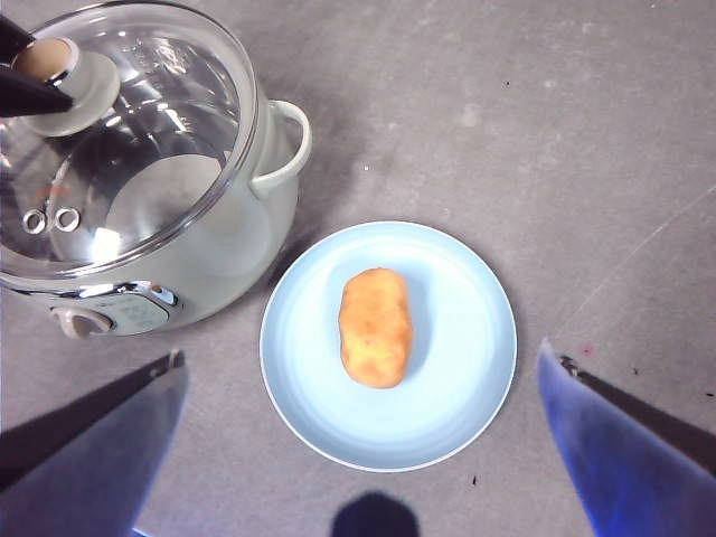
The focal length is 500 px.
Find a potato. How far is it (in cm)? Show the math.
Position in the image: (374, 318)
Edges: (371, 269), (380, 387)
Apparent size = √((380 - 371)² + (387 - 269)²) = 118 px
Physical size ≈ 8.9 cm
Depth = focal length · physical size / apparent size = 500 · 8.9 / 118 = 37.7 cm
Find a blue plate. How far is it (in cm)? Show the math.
Position in the image: (408, 425)
Edges: (298, 436), (478, 257)
Apparent size = √((478 - 298)² + (436 - 257)²) = 254 px
Physical size ≈ 20.0 cm
Depth = focal length · physical size / apparent size = 500 · 20.0 / 254 = 39.4 cm
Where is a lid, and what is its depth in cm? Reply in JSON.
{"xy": [95, 196], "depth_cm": 46.4}
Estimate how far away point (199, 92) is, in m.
0.446
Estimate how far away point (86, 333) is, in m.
0.358
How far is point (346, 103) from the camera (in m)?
0.524
